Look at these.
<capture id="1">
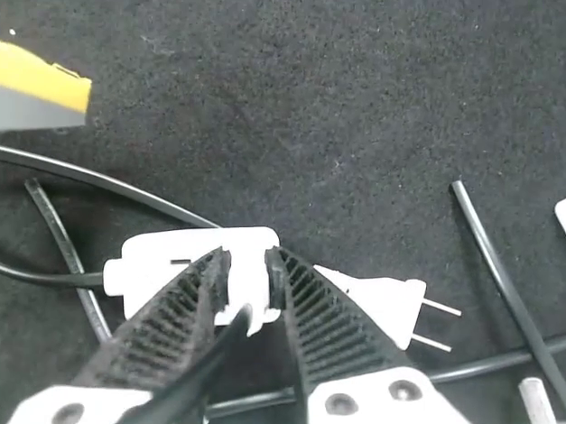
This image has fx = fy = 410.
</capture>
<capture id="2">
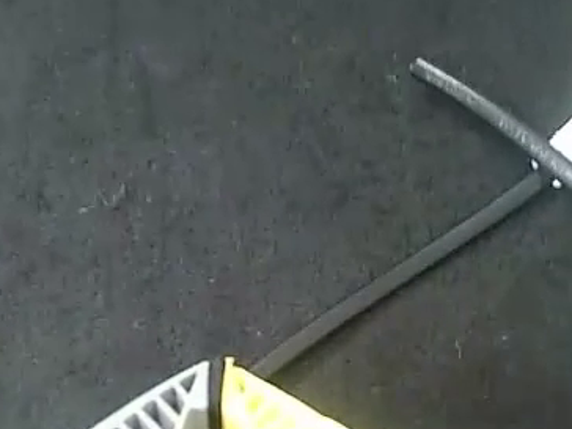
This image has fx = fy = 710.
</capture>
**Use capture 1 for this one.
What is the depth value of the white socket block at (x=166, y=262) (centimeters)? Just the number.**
13

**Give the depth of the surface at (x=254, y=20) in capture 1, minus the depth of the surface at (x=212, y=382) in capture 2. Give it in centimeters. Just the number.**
4

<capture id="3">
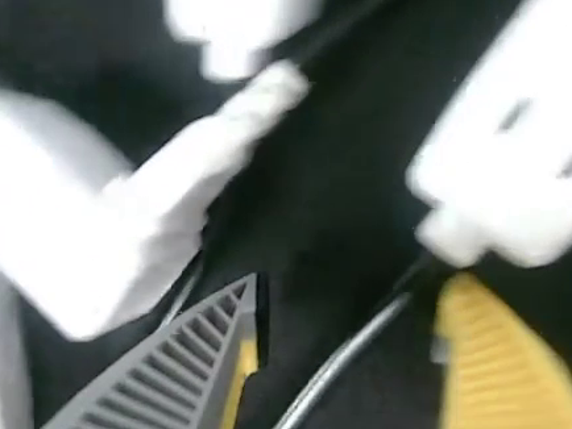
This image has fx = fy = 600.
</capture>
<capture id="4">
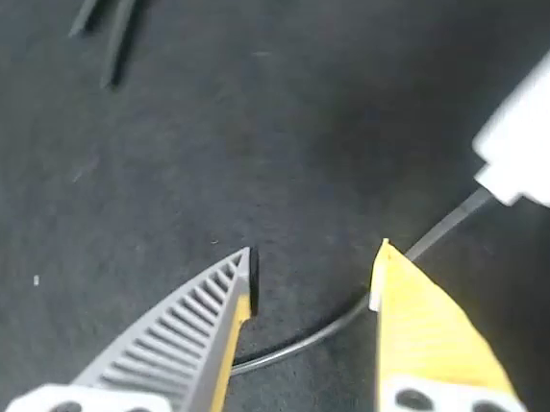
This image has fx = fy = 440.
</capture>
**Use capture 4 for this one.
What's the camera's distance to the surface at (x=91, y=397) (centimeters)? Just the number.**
7

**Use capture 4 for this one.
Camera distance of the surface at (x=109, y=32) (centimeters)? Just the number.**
16

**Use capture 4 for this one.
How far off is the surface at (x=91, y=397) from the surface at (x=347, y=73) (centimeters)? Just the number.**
13

